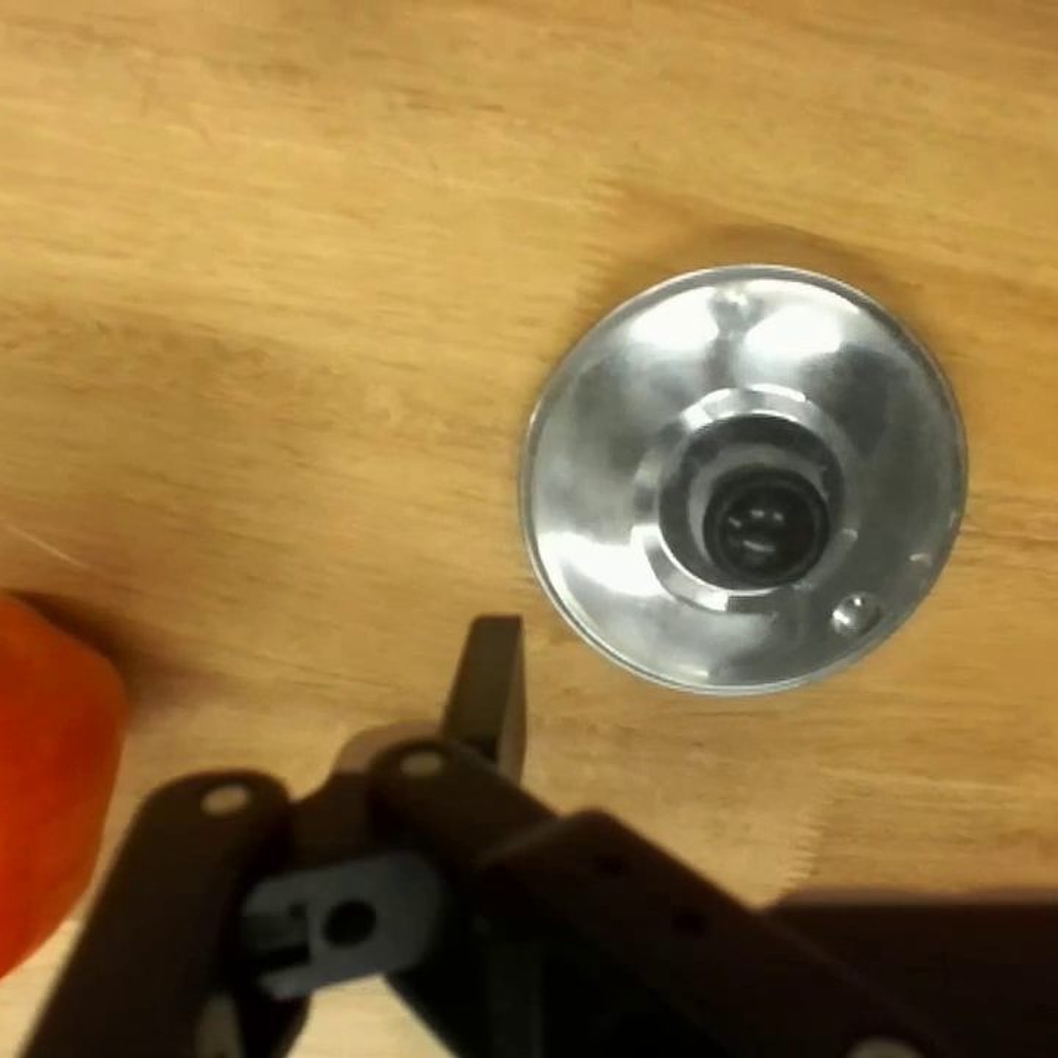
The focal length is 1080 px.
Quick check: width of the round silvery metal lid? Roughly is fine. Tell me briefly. Maybe 10 cm.
